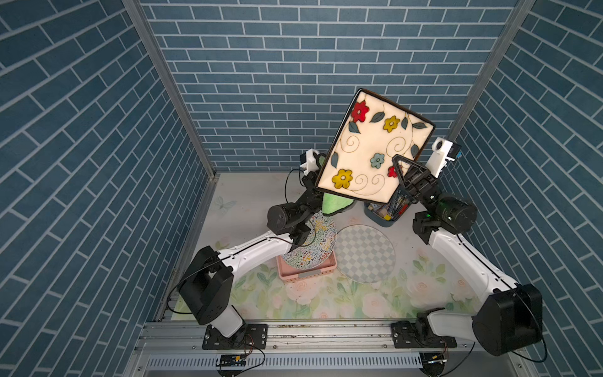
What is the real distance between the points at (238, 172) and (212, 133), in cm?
25.3
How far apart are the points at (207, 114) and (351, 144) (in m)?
0.804
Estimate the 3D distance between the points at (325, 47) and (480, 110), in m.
0.661
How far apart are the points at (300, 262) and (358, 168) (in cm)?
52.9
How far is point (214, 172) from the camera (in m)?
1.257
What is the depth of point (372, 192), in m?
0.542
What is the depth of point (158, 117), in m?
0.846
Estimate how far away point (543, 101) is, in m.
0.674
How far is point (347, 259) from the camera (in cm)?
92.4
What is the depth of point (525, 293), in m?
0.414
